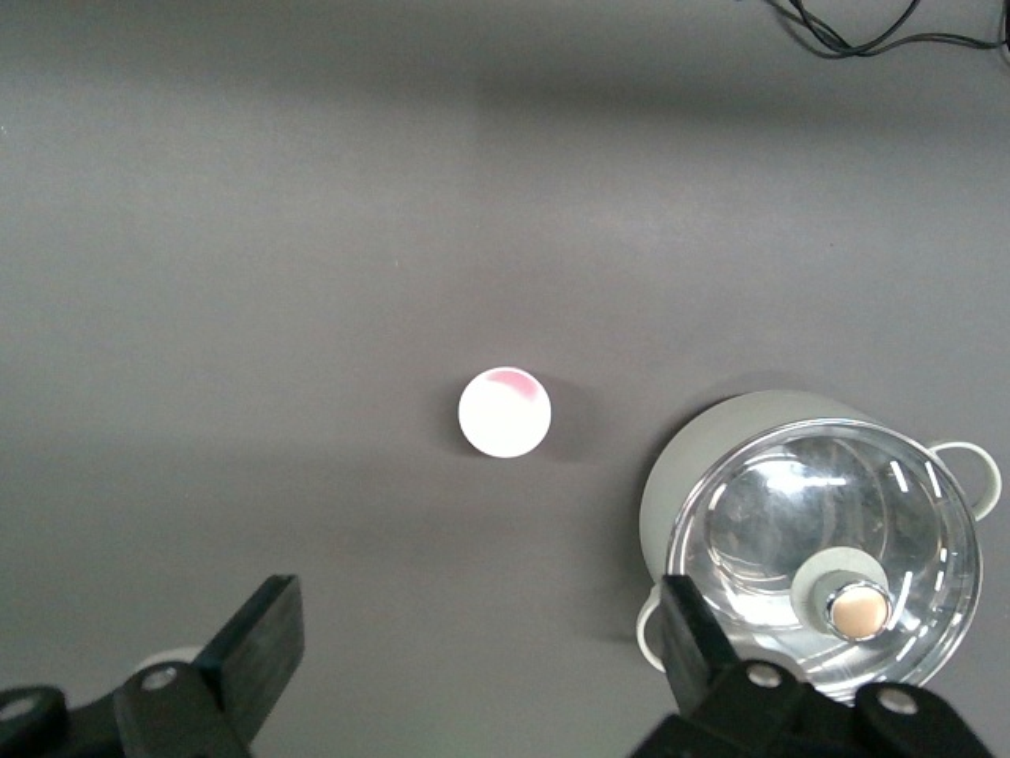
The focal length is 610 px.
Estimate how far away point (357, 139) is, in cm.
56.5
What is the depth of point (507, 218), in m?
0.570
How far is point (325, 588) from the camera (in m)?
0.628
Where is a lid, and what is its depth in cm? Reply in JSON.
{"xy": [875, 572], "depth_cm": 43.0}
